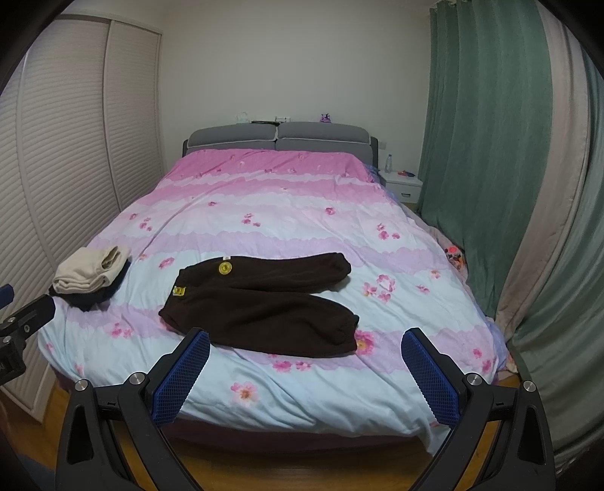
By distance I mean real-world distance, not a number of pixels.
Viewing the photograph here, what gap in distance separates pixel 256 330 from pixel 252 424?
0.242 m

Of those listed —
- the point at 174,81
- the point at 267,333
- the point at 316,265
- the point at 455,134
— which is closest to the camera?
the point at 267,333

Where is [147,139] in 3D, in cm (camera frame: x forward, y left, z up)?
(182.3, 169.2, 130.1)

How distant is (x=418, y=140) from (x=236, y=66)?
2.116 metres

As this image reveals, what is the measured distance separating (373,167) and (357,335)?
1.932m

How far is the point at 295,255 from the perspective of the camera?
2.692 feet

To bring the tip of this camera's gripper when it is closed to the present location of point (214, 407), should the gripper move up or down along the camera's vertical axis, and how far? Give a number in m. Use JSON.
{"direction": "down", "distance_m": 0.281}

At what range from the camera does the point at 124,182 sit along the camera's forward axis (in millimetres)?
1604

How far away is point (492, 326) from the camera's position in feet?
1.829

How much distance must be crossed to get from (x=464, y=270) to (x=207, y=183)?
194.7 cm

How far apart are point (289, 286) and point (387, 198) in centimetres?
83.7

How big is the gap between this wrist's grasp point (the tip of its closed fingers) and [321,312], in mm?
480

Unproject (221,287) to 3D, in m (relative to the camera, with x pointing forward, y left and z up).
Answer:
(0.635, 0.241, -0.077)

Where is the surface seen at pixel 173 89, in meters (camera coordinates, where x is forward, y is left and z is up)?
(1.747, 1.472, 1.902)

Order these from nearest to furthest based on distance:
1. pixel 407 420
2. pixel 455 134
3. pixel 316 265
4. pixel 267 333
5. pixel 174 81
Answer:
1. pixel 407 420
2. pixel 267 333
3. pixel 316 265
4. pixel 455 134
5. pixel 174 81

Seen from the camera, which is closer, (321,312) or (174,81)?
(321,312)

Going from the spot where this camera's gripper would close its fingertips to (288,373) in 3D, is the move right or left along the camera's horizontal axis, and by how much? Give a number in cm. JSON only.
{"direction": "left", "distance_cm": 3.9}

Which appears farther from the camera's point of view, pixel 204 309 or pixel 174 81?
pixel 174 81

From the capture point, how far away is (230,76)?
5.807 ft

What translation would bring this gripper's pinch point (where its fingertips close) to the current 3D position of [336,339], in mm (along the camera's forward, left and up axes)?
(415, -75, -156)

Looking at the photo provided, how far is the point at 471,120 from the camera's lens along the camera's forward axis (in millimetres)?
1216

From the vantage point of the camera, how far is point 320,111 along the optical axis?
2.033 metres

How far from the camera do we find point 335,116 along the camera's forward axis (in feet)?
6.755

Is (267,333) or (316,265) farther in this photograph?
(316,265)

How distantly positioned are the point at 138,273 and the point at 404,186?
2368 mm

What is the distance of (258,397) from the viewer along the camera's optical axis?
0.430 m

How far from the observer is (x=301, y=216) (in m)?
1.024
